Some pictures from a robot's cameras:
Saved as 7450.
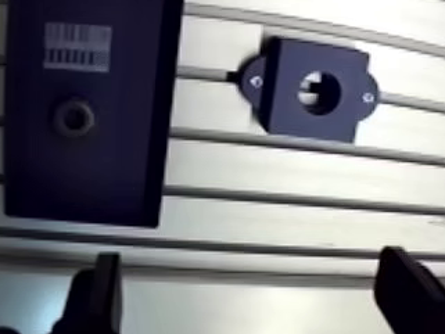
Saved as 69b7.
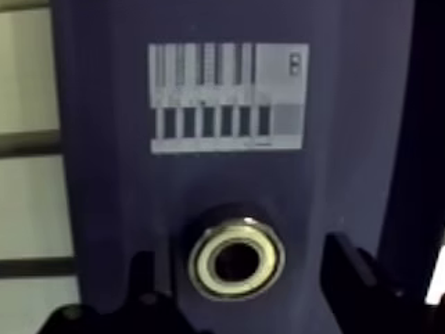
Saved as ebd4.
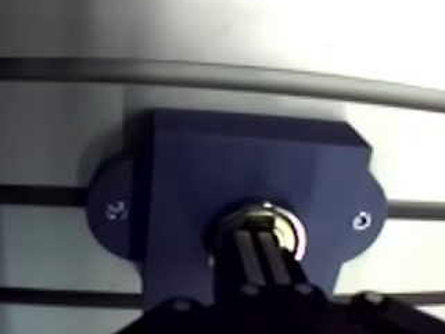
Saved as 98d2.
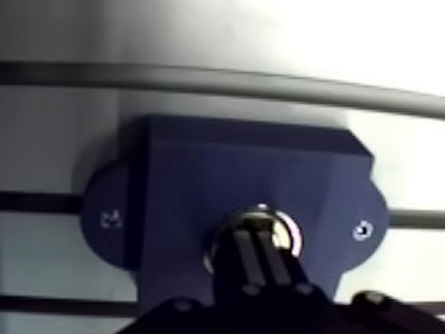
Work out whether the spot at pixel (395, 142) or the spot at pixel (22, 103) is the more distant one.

The spot at pixel (395, 142)

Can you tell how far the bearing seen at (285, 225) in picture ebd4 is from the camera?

About 7.0 inches

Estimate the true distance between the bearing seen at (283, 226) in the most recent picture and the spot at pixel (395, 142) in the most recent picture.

About 2.4 inches

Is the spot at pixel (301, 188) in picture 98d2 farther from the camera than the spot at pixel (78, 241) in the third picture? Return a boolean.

False

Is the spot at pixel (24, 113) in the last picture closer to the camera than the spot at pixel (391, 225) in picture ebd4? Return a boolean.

True

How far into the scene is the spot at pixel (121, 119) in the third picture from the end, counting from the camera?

About 6.4 inches

